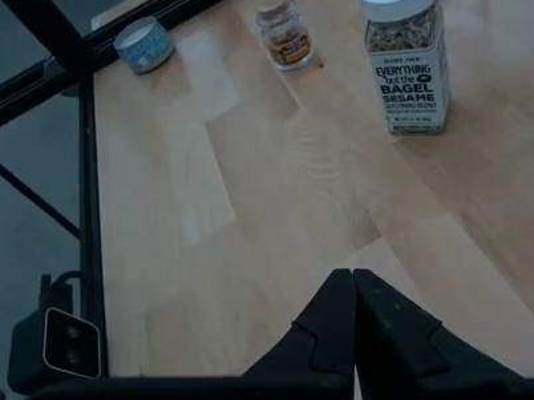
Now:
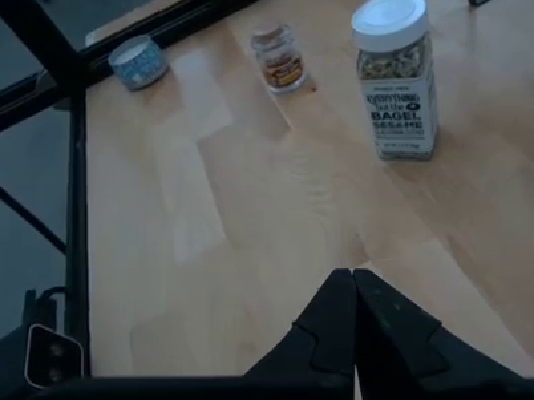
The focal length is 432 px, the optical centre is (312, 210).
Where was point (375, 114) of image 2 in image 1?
[384, 88]
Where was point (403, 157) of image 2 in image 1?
[414, 131]
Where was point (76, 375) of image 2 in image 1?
[93, 358]
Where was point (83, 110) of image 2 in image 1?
[90, 96]
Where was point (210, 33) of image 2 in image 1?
[214, 13]
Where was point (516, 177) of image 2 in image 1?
[532, 149]
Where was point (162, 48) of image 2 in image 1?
[168, 29]
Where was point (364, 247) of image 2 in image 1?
[375, 224]
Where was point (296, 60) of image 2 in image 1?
[303, 36]
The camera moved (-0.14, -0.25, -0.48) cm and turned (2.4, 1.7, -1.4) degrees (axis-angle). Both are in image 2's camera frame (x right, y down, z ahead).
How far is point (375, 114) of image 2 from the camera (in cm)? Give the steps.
Match in image 1: (384, 88)
Lens distortion: small
Corrected for the turn = (384, 88) rotated by (-2.4, -1.7, 1.4) degrees = (373, 109)
Disparity in y = 109 − 114 = -5 px, too small to triangulate
Depth ≈ 29.8 cm
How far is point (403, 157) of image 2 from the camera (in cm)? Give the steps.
Match in image 1: (414, 131)
Lens distortion: small
Corrected for the turn = (414, 131) rotated by (-2.4, -1.7, 1.4) degrees = (402, 152)
Disparity in y = 152 − 157 = -5 px, too small to triangulate
Depth ≈ 32.5 cm
